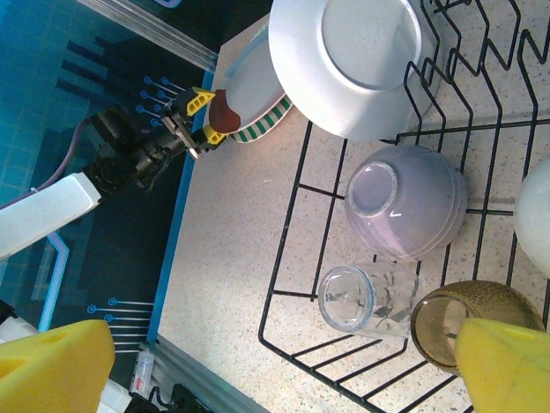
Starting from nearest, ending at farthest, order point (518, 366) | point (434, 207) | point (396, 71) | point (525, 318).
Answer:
1. point (518, 366)
2. point (525, 318)
3. point (434, 207)
4. point (396, 71)

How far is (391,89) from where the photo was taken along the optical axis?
0.34 meters

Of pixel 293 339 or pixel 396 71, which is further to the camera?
pixel 293 339

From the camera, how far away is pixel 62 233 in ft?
2.34

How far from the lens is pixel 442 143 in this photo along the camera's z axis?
360mm

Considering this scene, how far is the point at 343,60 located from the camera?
331 millimetres

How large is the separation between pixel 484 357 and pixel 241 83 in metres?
0.66

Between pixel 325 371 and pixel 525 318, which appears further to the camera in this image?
pixel 325 371

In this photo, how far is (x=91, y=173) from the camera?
1.687ft

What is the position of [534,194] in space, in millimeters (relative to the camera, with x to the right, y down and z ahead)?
(173, -8, 226)

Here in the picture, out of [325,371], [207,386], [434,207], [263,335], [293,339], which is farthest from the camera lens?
[207,386]

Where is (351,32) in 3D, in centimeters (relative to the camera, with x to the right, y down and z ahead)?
(7.4, -16.9, 33.3)

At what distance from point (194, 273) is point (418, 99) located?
521 mm

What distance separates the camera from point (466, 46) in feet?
1.20

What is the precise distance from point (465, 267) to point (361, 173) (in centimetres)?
13.0

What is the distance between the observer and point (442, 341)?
0.740 ft

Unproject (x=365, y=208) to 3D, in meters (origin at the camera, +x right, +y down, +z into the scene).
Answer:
(0.080, 0.002, 0.307)

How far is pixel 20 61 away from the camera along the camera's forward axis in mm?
672

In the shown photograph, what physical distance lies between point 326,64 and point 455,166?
0.535 ft

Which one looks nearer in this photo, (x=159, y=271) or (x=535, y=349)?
(x=535, y=349)

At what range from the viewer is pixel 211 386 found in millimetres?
560

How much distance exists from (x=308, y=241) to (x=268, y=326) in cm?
13.8

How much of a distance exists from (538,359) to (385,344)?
0.32 meters
